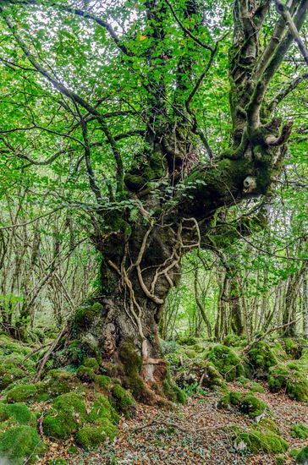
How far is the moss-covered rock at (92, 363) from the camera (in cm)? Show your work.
Edge pixels: (83, 361), (99, 367)
True span ~ 27.9 cm
Span in the image = sqrt((99 - 83)**2 + (367 - 361)**2) = 17 px
Focal length ~ 290 px
Depth = focal length * true span / span in the image = 290 * 27.9 / 17 = 475.9 cm
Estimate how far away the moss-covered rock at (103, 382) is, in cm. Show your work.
Edge pixels: (94, 382), (111, 382)
True span ~ 26.6 cm
Span in the image = 111 - 94 = 17 px
Depth = focal length * true span / span in the image = 290 * 26.6 / 17 = 453.8 cm
